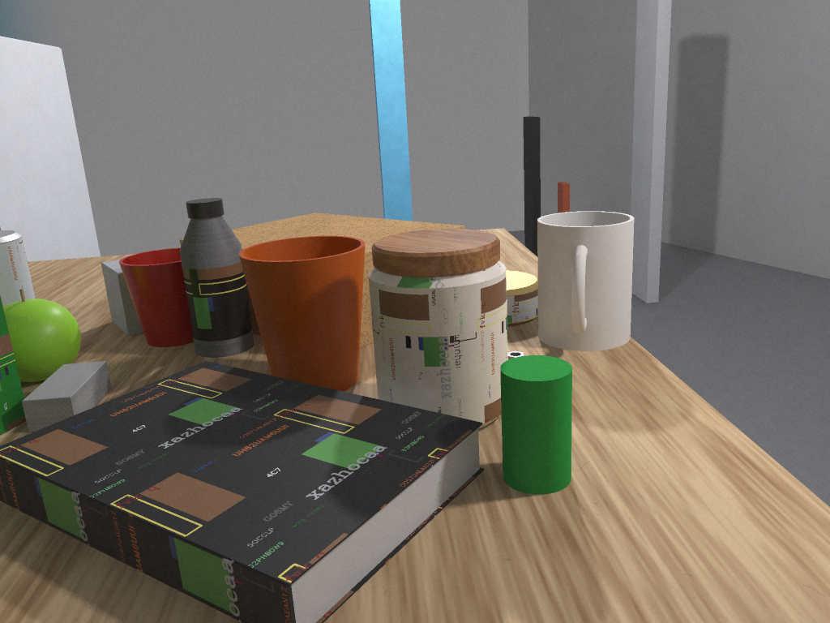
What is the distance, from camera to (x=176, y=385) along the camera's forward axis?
47.0 cm

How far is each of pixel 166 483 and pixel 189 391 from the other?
0.397 feet

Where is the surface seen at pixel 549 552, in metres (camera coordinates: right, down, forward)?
(0.062, 0.111, 0.324)

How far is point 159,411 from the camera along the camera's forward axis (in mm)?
430

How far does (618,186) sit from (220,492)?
4797 mm

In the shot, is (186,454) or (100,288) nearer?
(186,454)

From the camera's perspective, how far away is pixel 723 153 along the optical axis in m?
3.93

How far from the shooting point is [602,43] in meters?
4.71

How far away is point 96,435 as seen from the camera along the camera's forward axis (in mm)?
403

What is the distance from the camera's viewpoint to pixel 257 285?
0.49 meters

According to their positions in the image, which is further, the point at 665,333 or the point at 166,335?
the point at 665,333

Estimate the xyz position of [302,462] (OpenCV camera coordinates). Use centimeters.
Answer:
(-5.7, 7.7, 35.8)

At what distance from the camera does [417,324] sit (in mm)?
418

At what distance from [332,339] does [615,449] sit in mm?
205

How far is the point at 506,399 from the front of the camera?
366mm

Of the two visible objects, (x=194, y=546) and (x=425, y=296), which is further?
(x=425, y=296)

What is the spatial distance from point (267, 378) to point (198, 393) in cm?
4.5
